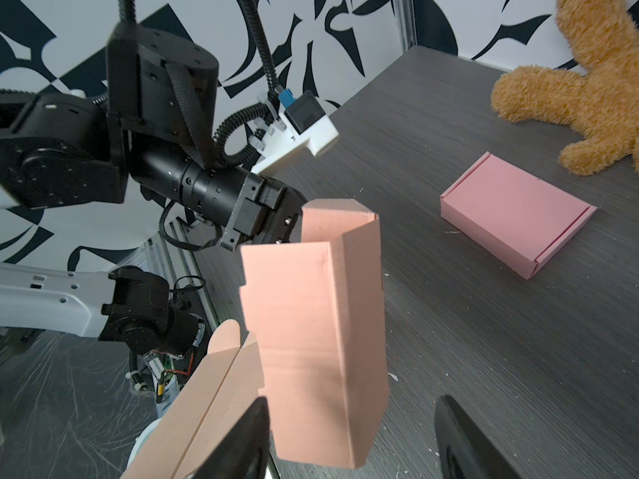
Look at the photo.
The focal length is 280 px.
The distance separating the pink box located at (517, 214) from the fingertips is 35.2 cm.
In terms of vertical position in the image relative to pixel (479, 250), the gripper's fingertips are further down.
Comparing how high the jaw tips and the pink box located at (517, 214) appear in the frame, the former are lower.
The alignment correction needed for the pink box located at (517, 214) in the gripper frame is 21.5 cm right and 3.5 cm down.
